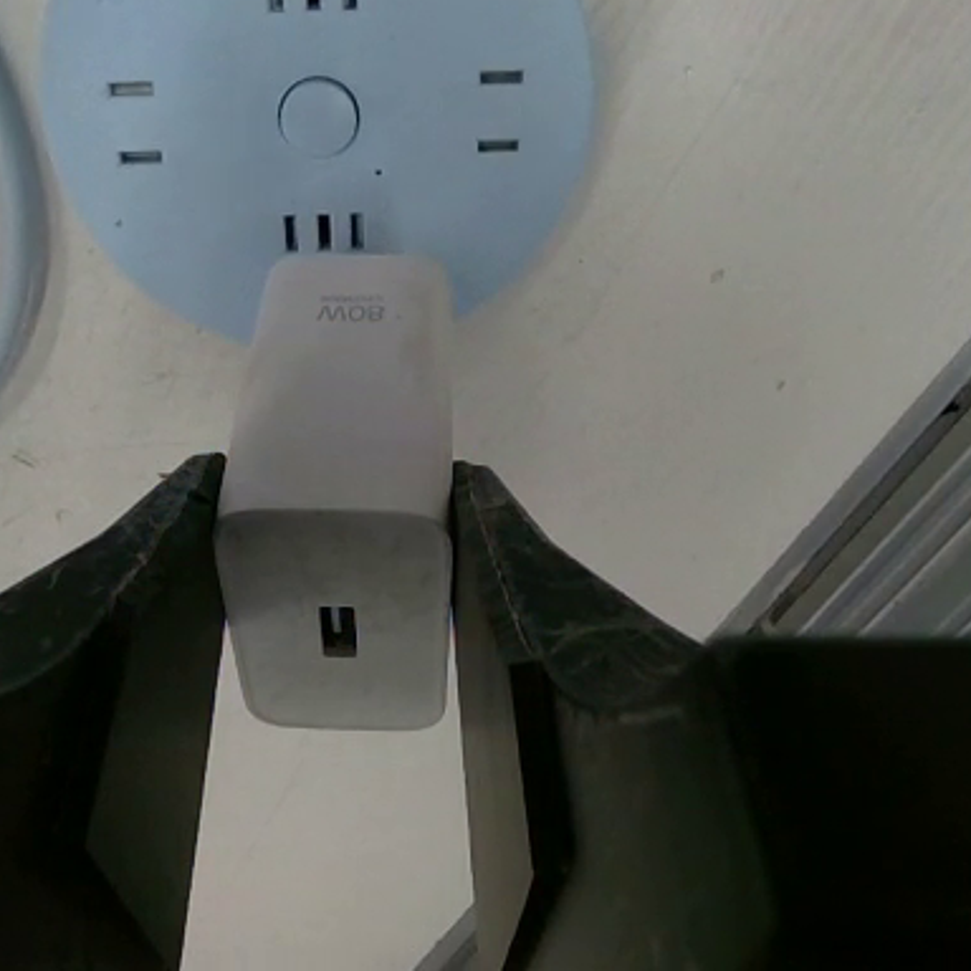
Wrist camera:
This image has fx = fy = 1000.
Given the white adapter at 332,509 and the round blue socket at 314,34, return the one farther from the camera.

The round blue socket

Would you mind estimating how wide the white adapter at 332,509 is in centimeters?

2.9 cm

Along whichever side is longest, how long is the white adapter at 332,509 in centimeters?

7.5 cm

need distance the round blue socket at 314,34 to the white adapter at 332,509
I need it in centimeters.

8.9 cm

